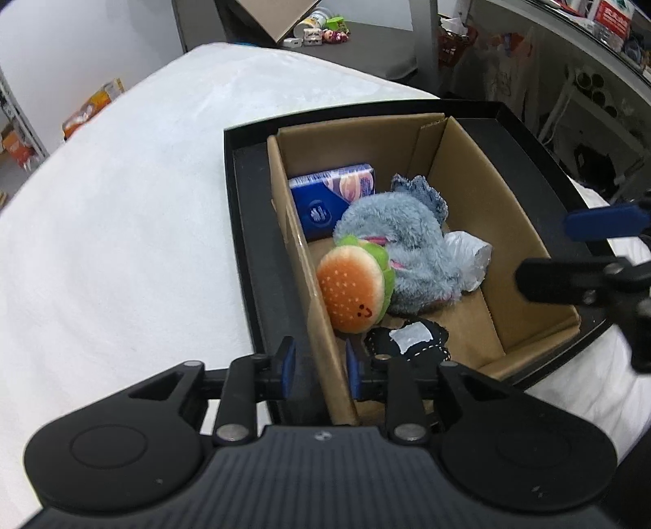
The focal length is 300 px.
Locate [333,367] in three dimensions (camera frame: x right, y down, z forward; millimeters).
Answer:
(6, 44, 136)

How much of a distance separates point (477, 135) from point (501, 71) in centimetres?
39.4

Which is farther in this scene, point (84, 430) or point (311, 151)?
point (311, 151)

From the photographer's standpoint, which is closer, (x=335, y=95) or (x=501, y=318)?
(x=501, y=318)

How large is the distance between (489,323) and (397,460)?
0.723 ft

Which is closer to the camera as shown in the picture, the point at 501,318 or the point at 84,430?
the point at 84,430

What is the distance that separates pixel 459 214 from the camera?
24.5 centimetres

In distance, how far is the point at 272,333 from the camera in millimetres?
235

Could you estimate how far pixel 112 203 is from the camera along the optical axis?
0.312 metres

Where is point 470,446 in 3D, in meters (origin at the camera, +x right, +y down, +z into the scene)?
(0.032, 0.037, 0.051)

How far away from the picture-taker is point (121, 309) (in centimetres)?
24.6

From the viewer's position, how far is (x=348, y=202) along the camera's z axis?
243 millimetres

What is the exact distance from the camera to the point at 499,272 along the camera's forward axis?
0.690 ft

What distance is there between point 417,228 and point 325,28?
30.67 inches

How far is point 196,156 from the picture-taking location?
343mm

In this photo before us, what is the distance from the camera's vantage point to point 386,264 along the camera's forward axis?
178mm

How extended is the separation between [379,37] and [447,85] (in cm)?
27.4

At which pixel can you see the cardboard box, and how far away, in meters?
[480,228], 0.221 meters
